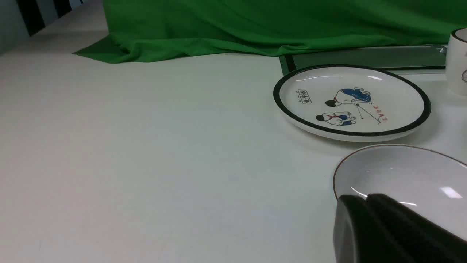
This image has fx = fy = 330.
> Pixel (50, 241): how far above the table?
0.0 centimetres
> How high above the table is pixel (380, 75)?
2.0 centimetres
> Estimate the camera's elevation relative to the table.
22.8 centimetres
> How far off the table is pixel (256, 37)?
2.7 centimetres
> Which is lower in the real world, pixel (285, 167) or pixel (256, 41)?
pixel (285, 167)
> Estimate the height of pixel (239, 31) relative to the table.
3.7 centimetres
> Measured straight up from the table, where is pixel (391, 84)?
1.6 centimetres
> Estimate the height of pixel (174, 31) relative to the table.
3.9 centimetres
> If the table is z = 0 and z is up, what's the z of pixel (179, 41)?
2.8 centimetres
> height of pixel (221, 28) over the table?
4.4 centimetres
